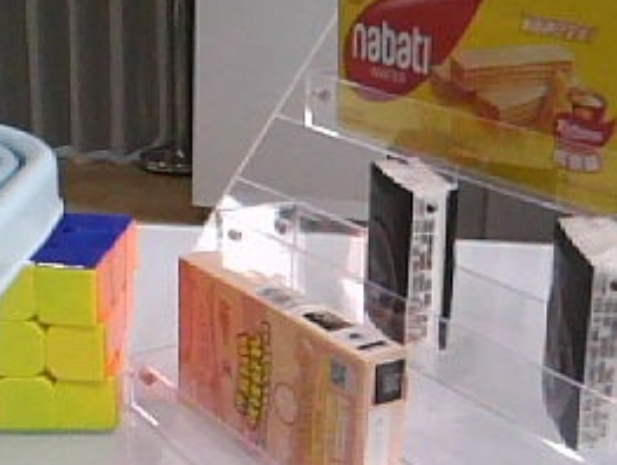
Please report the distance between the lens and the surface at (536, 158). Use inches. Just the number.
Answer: 19.6
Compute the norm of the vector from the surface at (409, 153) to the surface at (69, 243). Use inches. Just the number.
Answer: 6.8
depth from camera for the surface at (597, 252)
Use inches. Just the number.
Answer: 16.1
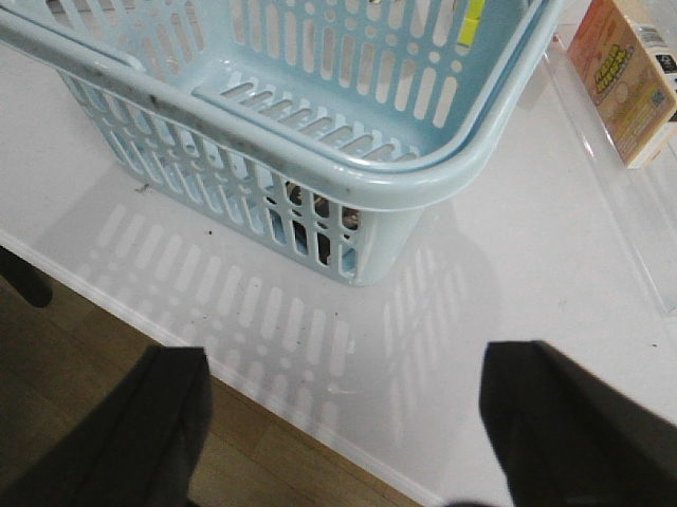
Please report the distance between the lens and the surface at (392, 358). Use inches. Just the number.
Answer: 15.1
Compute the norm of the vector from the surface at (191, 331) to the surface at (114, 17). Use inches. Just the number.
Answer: 9.5
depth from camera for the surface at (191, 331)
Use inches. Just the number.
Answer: 15.3
